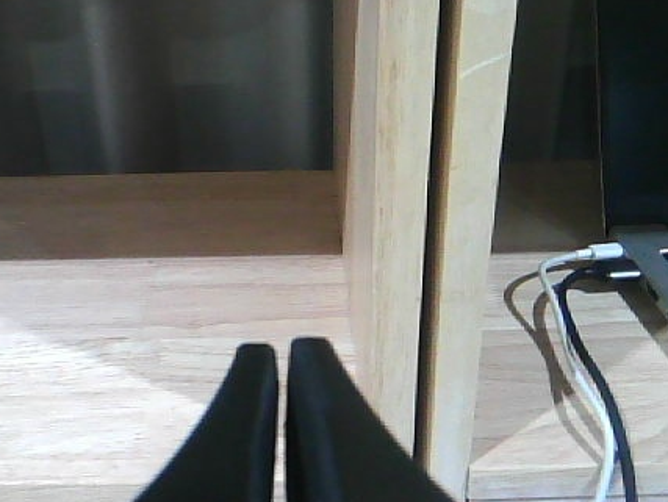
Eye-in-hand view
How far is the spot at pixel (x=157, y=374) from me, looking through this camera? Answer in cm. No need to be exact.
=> It's 37 centimetres away.
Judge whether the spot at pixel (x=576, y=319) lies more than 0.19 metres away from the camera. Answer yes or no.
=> Yes
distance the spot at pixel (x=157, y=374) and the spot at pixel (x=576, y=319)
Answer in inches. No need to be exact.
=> About 9 inches.
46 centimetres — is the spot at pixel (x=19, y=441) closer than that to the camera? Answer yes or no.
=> Yes
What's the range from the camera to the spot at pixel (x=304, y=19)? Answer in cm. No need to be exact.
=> The spot at pixel (x=304, y=19) sits about 60 centimetres away.
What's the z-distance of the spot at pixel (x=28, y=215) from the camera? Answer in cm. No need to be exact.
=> About 51 centimetres.
